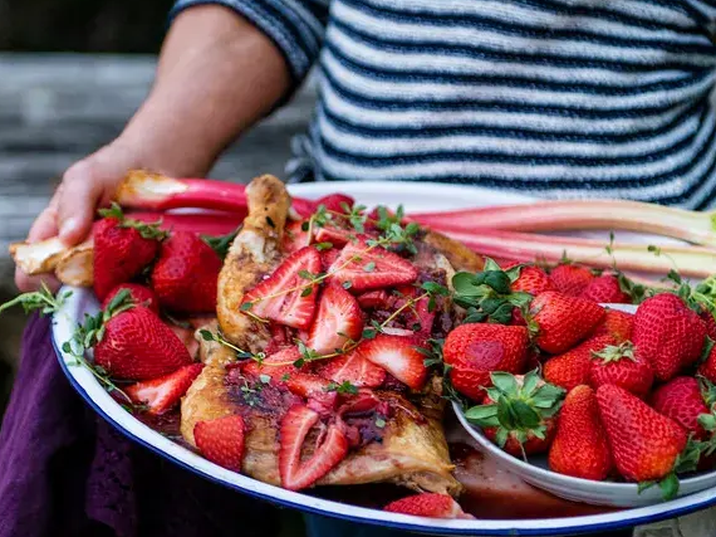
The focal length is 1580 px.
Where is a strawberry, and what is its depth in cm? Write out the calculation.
Pixel: (133, 342)
Edges: (87, 323), (187, 364)
Span in the image = sqrt((187 - 87)**2 + (364 - 323)**2) = 108 px
Physical span ~ 5.7 cm
Depth = focal length * physical span / span in the image = 1580 * 5.7 / 108 = 83.4 cm
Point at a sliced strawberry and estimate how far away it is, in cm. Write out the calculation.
Pixel: (294, 448)
Edges: (298, 489), (317, 413)
Span in the image = sqrt((317 - 298)**2 + (489 - 413)**2) = 78 px
Physical span ~ 3.8 cm
Depth = focal length * physical span / span in the image = 1580 * 3.8 / 78 = 77.0 cm
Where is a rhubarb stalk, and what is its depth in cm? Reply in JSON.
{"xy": [599, 253], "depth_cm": 93.4}
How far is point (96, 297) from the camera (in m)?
0.890
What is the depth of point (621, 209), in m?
0.945
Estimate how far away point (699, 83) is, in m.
0.979
